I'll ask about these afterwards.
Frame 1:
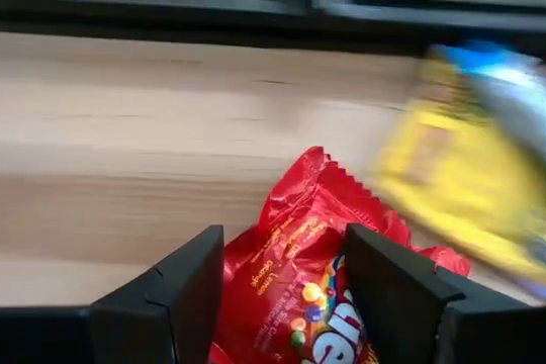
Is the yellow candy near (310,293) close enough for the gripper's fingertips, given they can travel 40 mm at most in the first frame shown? yes
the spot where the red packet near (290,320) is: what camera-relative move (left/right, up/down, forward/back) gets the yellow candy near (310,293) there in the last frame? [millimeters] left by 6, down by 7, back by 3
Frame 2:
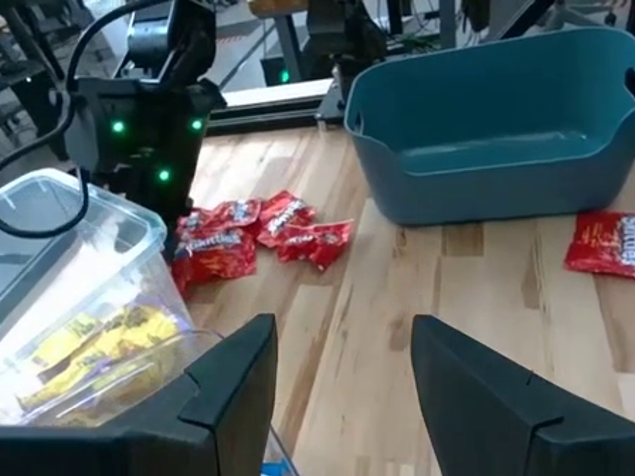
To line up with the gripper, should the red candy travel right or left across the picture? left
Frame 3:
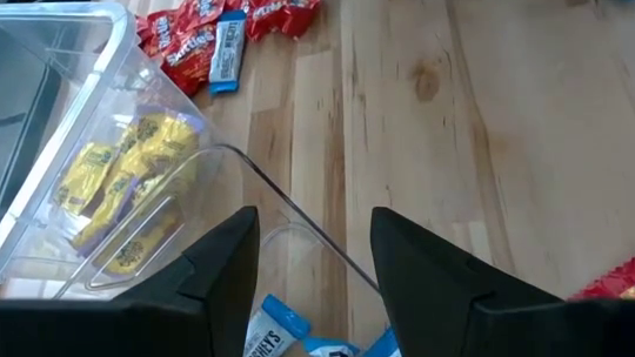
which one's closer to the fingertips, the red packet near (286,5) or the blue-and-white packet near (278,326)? blue-and-white packet
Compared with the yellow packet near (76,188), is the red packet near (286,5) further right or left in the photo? right
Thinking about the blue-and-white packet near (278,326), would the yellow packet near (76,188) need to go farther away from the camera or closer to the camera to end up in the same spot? closer
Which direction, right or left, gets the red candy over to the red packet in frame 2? left
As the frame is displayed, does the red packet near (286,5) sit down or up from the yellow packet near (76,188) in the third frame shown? up
